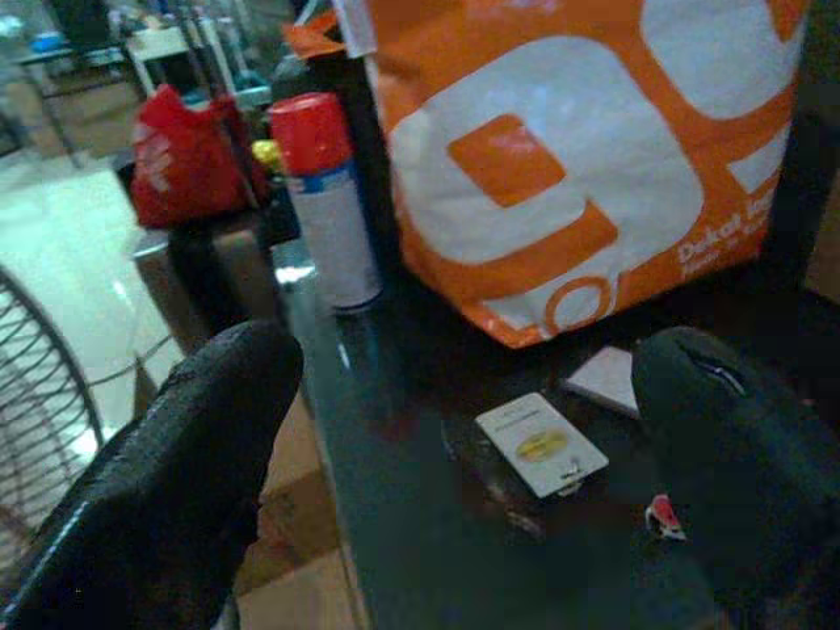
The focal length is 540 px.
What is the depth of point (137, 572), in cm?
5.8
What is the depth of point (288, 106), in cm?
41.5
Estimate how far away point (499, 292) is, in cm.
39.3
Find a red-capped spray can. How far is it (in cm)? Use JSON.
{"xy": [310, 134], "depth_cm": 41.7}
